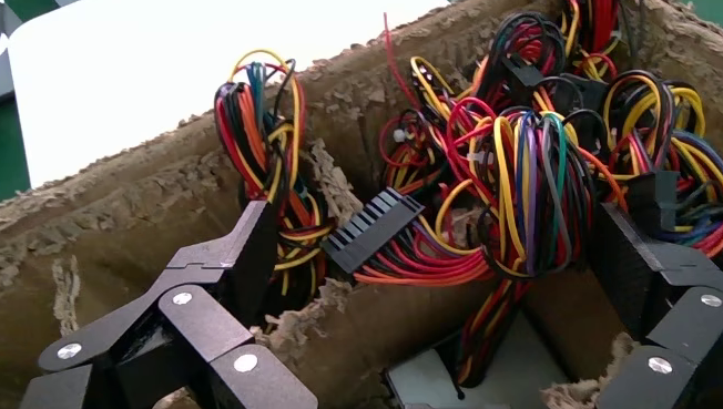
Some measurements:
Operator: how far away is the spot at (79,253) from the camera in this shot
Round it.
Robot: about 0.23m
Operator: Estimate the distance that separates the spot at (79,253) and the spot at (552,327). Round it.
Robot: about 0.23m
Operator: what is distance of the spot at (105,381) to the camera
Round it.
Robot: about 0.09m
